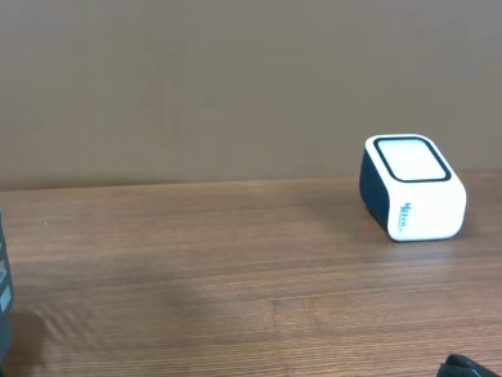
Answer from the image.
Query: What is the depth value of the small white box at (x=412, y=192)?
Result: About 17.7 inches.
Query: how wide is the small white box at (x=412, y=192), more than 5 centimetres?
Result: yes
